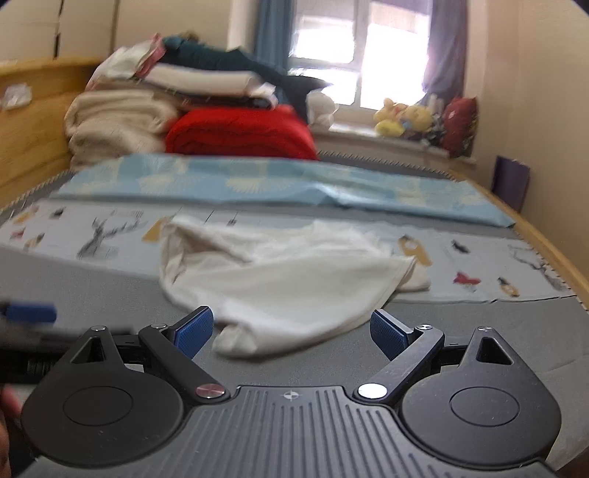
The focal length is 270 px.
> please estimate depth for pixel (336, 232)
Approximately 673mm
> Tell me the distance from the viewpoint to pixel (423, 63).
Approximately 1694mm
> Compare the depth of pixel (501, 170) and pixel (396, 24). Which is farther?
Pixel (396, 24)
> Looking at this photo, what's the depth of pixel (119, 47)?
Approximately 1129mm
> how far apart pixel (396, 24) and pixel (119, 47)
Approximately 2160mm
